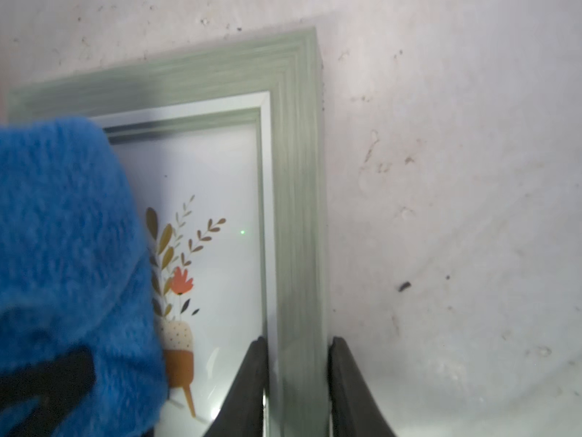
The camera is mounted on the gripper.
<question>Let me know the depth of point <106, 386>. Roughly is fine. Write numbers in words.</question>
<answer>Four inches</answer>
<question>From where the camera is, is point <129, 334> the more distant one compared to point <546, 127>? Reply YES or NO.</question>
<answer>YES</answer>
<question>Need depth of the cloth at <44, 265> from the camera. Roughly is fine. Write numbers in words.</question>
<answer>Three inches</answer>
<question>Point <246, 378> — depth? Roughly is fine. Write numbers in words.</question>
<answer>Three inches</answer>
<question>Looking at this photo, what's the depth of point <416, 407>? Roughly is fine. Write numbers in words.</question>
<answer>Four inches</answer>
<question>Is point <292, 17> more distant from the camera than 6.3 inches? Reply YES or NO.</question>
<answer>NO</answer>
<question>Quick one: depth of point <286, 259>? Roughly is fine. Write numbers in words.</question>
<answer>Four inches</answer>
